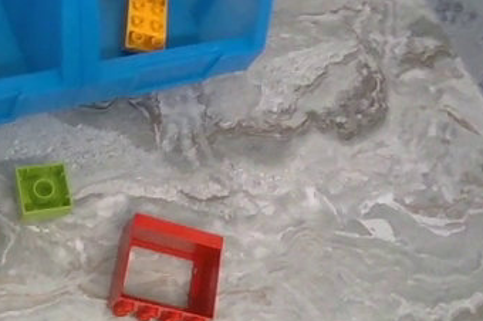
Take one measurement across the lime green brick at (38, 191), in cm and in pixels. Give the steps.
True size ≈ 3.2 cm
Endpoints: (19, 195), (68, 187)
Size in the image = sqrt((68 - 19)^2 + (195 - 187)^2) = 50 px
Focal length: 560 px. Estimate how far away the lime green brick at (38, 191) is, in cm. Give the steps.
Depth = focal length * true size / size in the image = 560 * 3.2 / 50 = 35.8 cm
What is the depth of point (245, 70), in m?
0.494
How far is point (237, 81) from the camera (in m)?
0.486
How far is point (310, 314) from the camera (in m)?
0.420
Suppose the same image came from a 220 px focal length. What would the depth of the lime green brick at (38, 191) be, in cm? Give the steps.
Depth = focal length * true size / size in the image = 220 * 3.2 / 50 = 14.1 cm
